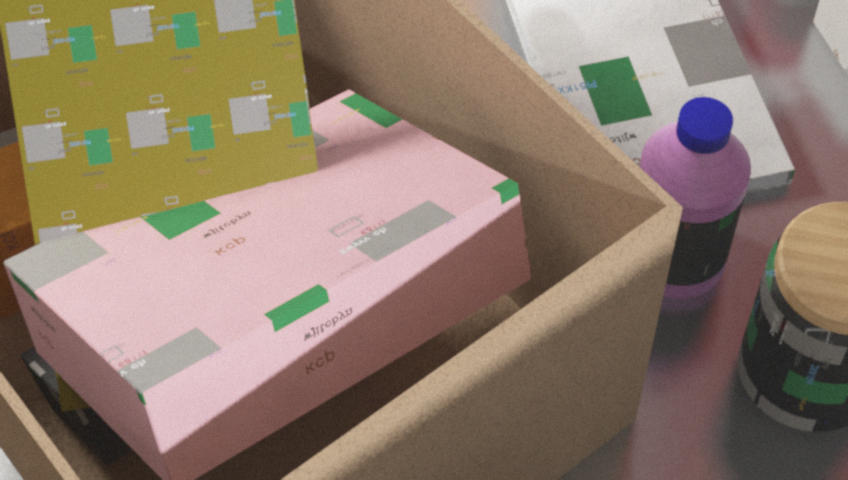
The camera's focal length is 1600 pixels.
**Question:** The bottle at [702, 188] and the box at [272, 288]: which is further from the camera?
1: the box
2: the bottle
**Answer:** 2

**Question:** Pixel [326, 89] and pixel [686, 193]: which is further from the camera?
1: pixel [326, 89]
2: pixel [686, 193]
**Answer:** 1

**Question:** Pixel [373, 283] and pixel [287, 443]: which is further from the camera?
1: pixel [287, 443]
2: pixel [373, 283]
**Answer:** 1

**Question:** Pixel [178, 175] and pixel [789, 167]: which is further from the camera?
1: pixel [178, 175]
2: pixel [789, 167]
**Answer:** 2

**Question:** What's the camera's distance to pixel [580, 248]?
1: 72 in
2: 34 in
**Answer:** 2

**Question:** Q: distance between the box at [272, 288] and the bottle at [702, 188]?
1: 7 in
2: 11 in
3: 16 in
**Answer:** 2

